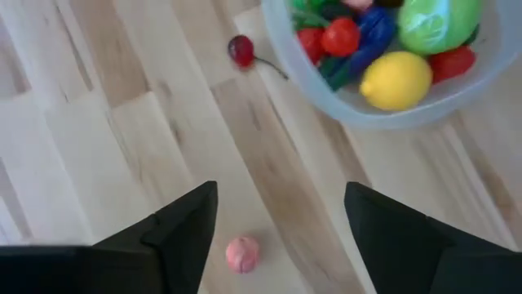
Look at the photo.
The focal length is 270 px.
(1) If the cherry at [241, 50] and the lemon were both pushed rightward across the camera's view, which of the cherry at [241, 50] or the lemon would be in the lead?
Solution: the lemon
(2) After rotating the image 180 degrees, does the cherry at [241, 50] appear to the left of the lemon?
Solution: no
